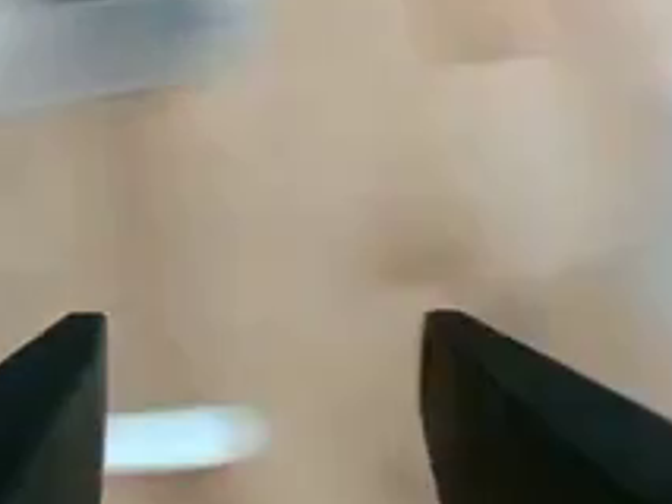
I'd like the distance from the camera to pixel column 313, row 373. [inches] 12.3 in
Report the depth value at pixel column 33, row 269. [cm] 31.3 cm
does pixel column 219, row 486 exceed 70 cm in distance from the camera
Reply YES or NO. NO
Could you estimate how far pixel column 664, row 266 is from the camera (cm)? 33.3 cm
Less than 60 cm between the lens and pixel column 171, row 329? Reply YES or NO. YES
